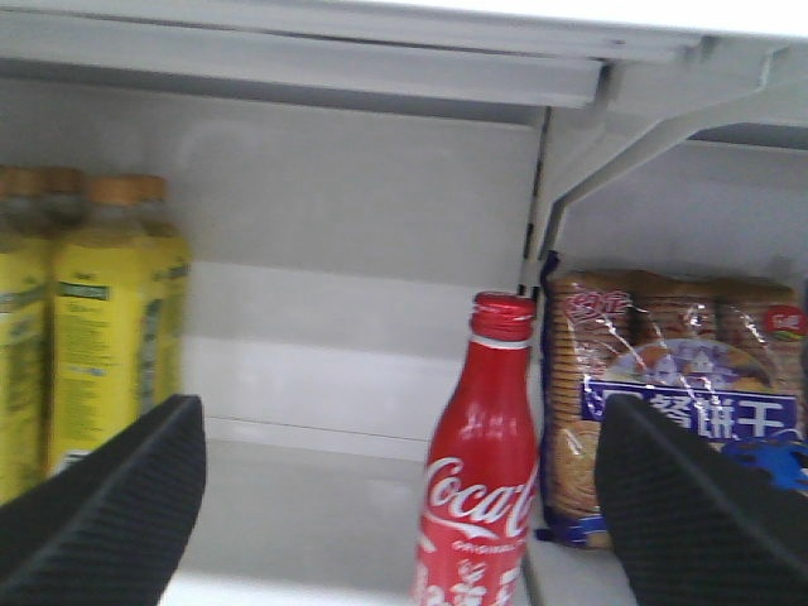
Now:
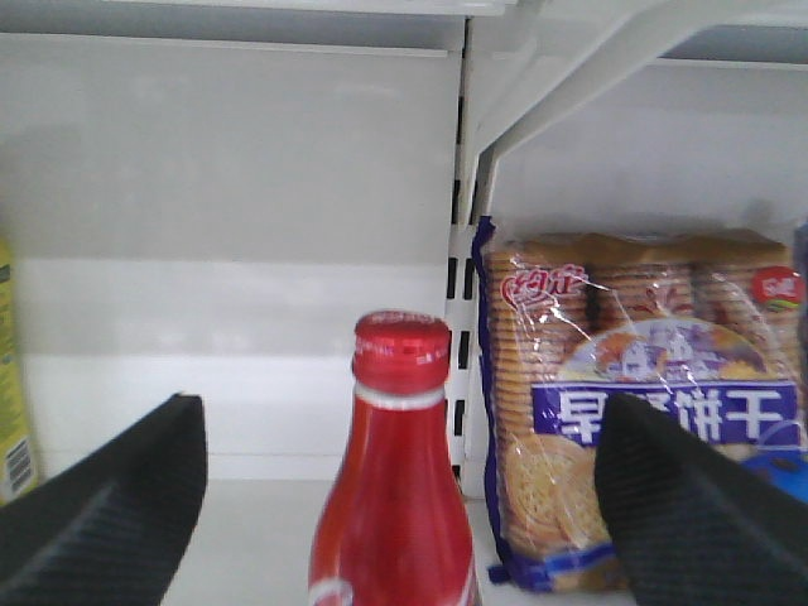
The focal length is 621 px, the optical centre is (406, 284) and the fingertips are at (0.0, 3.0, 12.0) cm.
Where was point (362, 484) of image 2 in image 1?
[471, 396]
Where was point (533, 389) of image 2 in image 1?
[582, 385]
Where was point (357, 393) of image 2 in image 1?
[472, 339]
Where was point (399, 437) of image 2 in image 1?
[497, 366]
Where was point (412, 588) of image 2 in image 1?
[497, 467]
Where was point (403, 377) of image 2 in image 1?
[503, 328]
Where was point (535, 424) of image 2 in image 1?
[582, 413]
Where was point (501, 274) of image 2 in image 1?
[562, 296]
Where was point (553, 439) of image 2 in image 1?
[596, 425]
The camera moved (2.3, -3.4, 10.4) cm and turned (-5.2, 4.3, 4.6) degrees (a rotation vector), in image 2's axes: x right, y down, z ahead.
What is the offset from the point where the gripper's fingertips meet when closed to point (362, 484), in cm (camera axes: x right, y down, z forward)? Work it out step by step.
Same point in image 1: (471, 396)
Lens distortion: small
Corrected for the turn = (471, 396) rotated by (5.2, -4.3, -4.6) degrees = (430, 335)
Parallax in y = 335 − 484 = -149 px
Pixels from centre = 335 − 284 = 51 px
Depth = (focal length × move down − pixels from centre × move ahead) ÷ parallax = (621 × (-3.4) − 51 × 10.4) ÷ (-149) = (-2111.4 − 530.4) ÷ (-149) = -2641.8 ÷ (-149) = 17.7 cm
Right of the camera = (x − centre x) × depth ÷ focal length = (362 − 406) × 17.7 ÷ 621 = -1.3 cm
Down from the camera = (y − centre y) × depth ÷ focal length = (484 − 284) × 17.7 ÷ 621 = 5.7 cm
From the fingertips = (right, down, depth) − fingertips = (-1.3, 5.7, 17.7) − (0.0, 3.0, 12.0) = (-1.3, 2.7, 5.7) cm
Between the fingers? no
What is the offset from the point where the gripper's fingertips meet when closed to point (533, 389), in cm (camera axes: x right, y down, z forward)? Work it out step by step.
Same point in image 1: (582, 385)
Lens distortion: small
Corrected for the turn = (582, 385) rotated by (5.2, -4.3, -4.6) degrees = (536, 314)
Parallax in y = 314 − 389 = -75 px
Pixels from centre = 314 − 284 = 30 px
Depth = (focal length × move down − pixels from centre × move ahead) ÷ parallax = (621 × (-3.4) − 30 × 10.4) ÷ (-75) = (-2111.4 − 312) ÷ (-75) = -2423.4 ÷ (-75) = 32.3 cm
Right of the camera = (x − centre x) × depth ÷ focal length = (533 − 406) × 32.3 ÷ 621 = 6.6 cm
Down from the camera = (y − centre y) × depth ÷ focal length = (389 − 284) × 32.3 ÷ 621 = 5.5 cm
From the fingertips = (right, down, depth) − fingertips = (6.6, 5.5, 32.3) − (0.0, 3.0, 12.0) = (6.6, 2.5, 20.3) cm
Between the fingers? no
